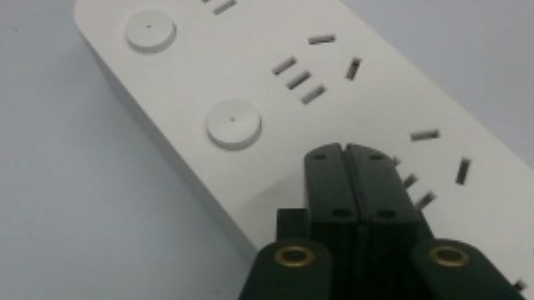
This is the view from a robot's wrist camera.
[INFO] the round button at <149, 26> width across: 0.6 inches.
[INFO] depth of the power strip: 5.1 inches.
